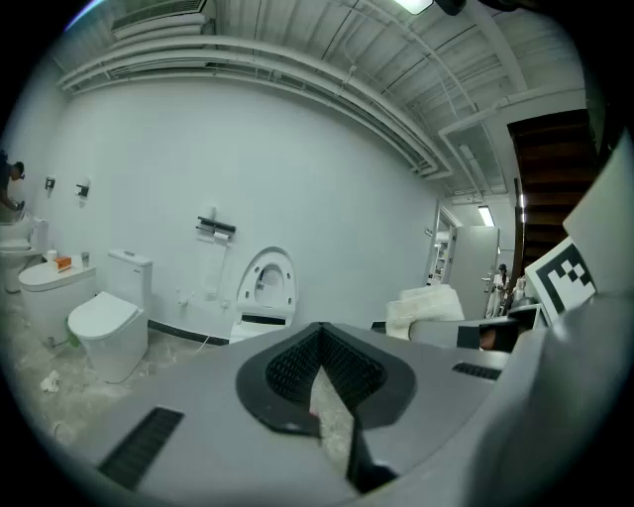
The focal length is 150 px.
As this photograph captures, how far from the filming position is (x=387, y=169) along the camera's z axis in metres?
1.61

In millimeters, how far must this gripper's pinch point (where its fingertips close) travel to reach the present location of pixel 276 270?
1017

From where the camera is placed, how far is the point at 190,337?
966 millimetres

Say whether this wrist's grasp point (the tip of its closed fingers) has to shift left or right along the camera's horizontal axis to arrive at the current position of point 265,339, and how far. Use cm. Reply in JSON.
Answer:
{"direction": "left", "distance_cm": 4.0}

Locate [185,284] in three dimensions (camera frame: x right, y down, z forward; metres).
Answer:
(-1.060, 0.260, 0.953)

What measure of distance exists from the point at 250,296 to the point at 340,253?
0.89m

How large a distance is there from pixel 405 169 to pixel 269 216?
6.264 feet

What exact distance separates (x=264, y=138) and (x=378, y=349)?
1.55 metres

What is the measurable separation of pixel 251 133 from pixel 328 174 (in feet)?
2.64

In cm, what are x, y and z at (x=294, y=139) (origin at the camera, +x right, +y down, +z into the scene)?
(-21.5, -105.6, 118.2)

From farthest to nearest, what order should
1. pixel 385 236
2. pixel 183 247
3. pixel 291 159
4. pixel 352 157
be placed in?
pixel 385 236, pixel 352 157, pixel 291 159, pixel 183 247

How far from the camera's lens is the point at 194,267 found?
977 mm

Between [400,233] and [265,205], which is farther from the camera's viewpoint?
[400,233]

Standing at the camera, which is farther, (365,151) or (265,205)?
(365,151)

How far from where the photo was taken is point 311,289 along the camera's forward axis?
1.35 meters

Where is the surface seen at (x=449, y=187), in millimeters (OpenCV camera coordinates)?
(2460, -1217, 2126)

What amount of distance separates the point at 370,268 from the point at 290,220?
100.0 cm

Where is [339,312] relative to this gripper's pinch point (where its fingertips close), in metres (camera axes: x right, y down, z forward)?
(0.216, 0.576, 1.377)

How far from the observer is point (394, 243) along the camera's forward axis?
170.9 centimetres

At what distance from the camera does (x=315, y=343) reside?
95 mm

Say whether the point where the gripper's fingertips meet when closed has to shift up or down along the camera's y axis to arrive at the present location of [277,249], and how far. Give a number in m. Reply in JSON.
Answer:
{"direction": "up", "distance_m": 0.078}

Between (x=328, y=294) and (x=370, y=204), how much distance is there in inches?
41.65

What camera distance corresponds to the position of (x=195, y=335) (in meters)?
0.98

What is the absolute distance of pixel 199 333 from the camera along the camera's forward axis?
100.1 cm

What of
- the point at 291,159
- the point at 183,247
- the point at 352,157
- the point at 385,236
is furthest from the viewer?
the point at 385,236

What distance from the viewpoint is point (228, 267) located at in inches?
42.51

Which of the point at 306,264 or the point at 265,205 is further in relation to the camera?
the point at 306,264
